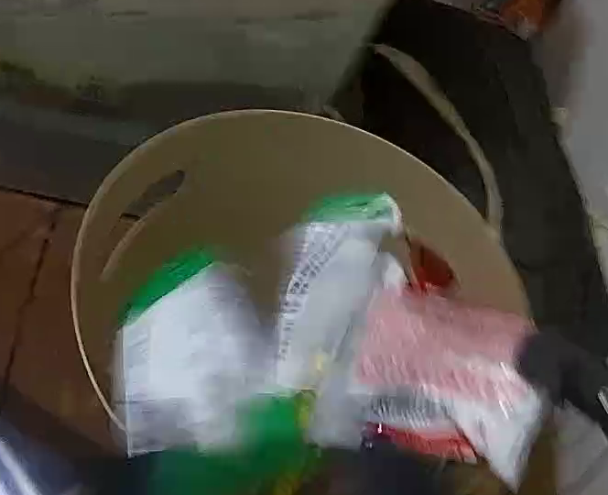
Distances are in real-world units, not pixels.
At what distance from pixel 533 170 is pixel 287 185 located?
1.490 ft

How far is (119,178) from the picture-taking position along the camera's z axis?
0.786ft

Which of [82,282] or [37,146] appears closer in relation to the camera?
[82,282]

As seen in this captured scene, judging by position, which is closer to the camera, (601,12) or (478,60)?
(478,60)

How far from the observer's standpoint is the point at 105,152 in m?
0.403

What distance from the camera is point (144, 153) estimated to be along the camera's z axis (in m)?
0.253

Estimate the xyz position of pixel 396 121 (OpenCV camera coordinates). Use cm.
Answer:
(11.4, -15.4, 66.8)

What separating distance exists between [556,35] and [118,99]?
966mm

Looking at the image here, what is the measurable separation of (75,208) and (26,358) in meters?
0.144

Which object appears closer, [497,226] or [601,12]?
[497,226]

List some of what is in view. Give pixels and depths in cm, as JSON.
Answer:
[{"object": "beige bin", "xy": [189, 189], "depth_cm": 29.7}]

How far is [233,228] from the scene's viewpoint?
333 mm

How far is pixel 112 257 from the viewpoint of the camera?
0.260m

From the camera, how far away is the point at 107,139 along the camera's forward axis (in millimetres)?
390

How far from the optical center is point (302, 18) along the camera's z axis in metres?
0.315

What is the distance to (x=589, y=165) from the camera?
87.3 cm

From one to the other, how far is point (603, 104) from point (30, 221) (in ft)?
2.913

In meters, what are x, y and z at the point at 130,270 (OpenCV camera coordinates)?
(-0.090, 0.012, 0.281)
